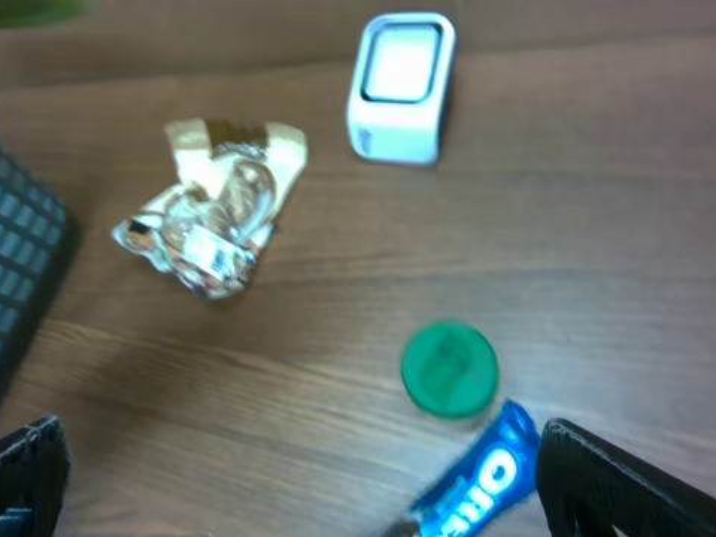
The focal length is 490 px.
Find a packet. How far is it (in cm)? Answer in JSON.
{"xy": [200, 230], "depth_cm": 50.2}
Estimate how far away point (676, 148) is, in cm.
42.1
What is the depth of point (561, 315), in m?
0.40
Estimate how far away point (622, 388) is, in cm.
36.2
